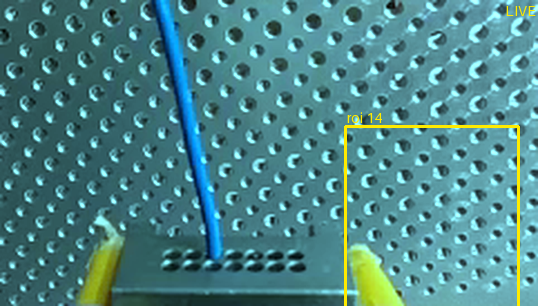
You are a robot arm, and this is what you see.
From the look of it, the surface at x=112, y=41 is thirty-five centimetres from the camera.
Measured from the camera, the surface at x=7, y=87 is thirty-six centimetres away.
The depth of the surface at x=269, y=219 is forty-one centimetres.
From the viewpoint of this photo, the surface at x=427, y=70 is thirty-six centimetres away.
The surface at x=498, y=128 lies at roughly thirty-eight centimetres from the camera.
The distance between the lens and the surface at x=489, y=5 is thirty-four centimetres.
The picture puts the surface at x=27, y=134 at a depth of thirty-eight centimetres.
